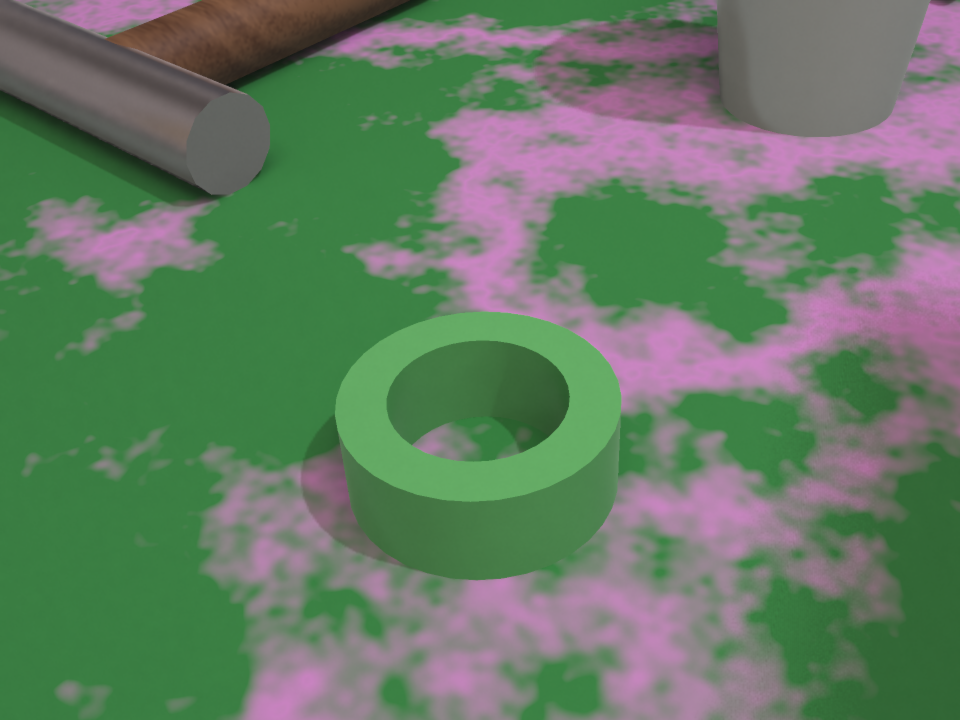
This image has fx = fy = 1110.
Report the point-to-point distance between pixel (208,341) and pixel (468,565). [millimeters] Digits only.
89
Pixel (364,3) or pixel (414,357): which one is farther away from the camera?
pixel (364,3)
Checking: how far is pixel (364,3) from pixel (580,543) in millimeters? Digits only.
229
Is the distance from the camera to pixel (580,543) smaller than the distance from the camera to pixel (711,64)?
yes
